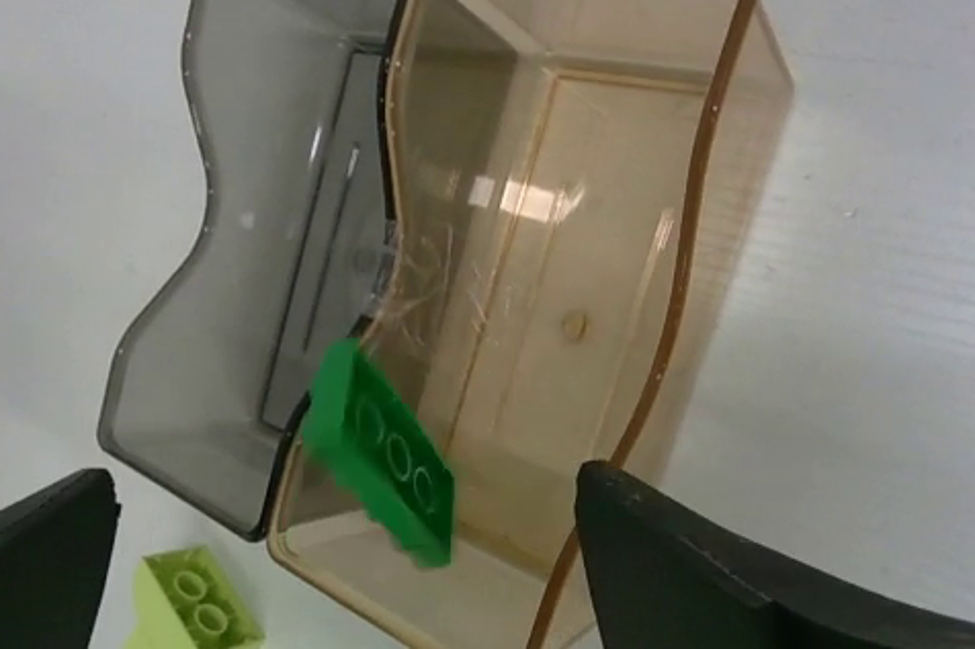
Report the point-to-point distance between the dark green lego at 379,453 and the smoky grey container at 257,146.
~12.5 cm

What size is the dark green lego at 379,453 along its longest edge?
~6.3 cm

